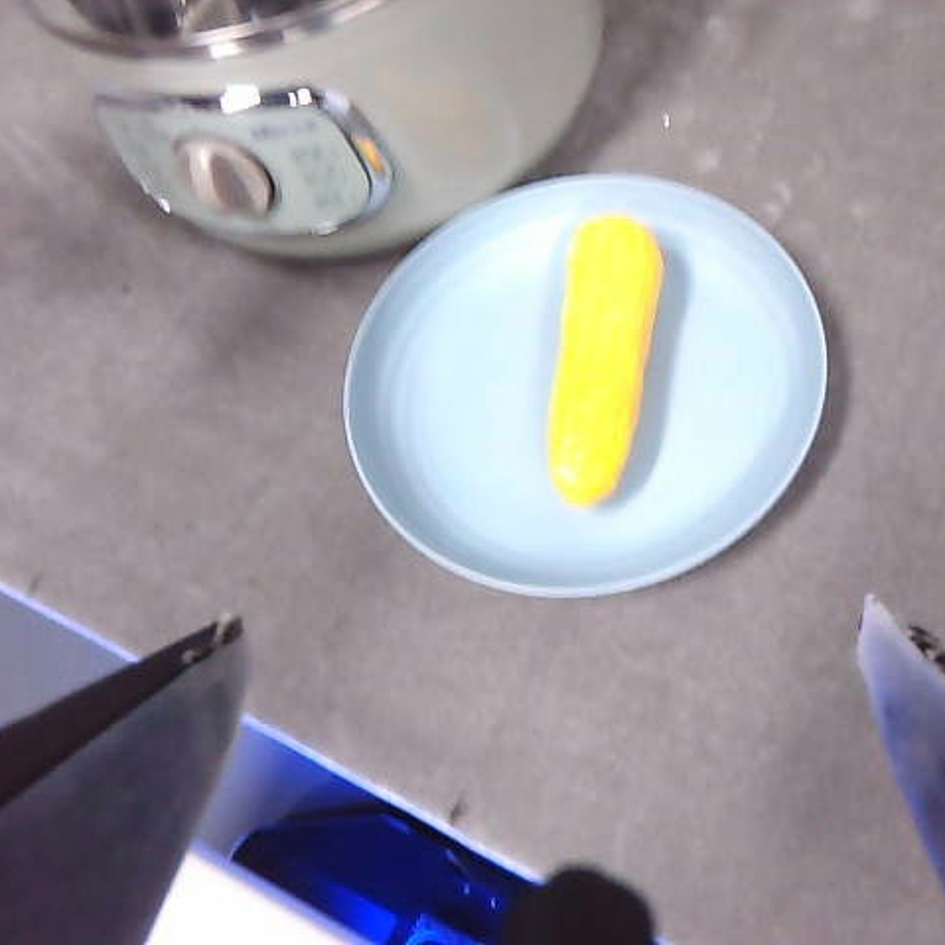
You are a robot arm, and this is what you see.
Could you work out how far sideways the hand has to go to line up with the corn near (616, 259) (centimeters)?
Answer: right 2.2
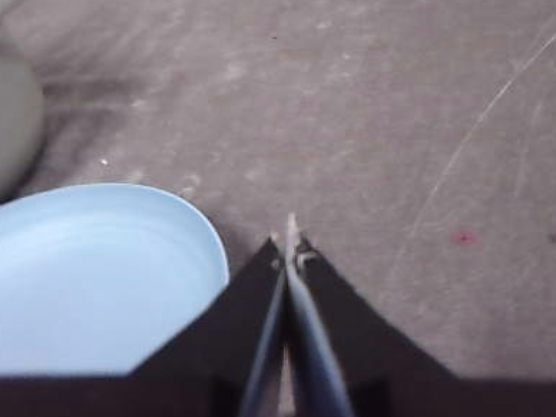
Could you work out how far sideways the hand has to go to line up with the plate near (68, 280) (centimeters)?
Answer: left 10.9
